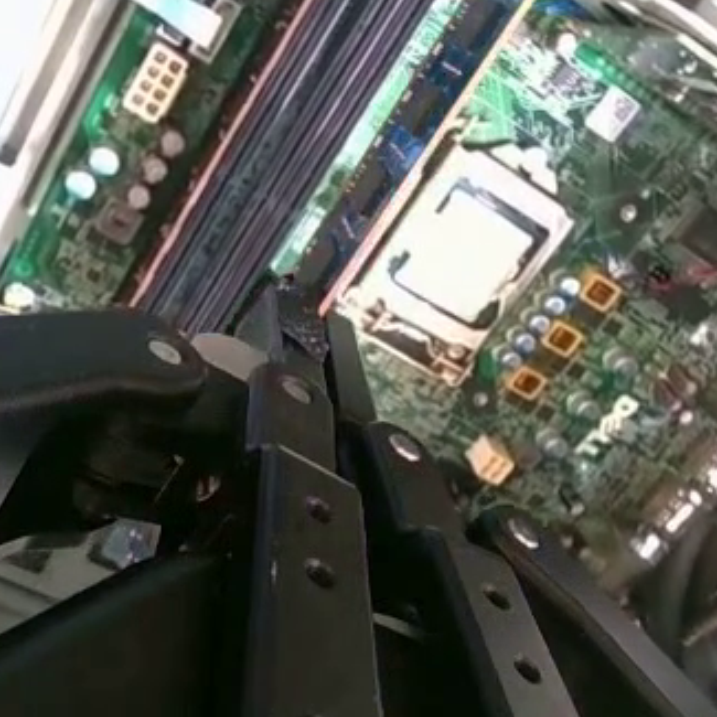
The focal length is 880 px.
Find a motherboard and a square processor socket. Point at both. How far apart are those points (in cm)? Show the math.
Motherboard: at (612, 153), depth ~ 25.9 cm
Square processor socket: at (475, 237), depth ~ 26.3 cm
Offset across the image ~ 4.7 cm
Depth offset = 26.3 - 25.9 = 0.4 cm
Total distance = sqrt(offset across the image**2 + depth offset**2) = sqrt(4.7**2 + 0.4**2) = 4.7 cm
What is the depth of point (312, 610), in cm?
7.7
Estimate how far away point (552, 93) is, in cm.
25.0
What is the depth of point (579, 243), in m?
0.271
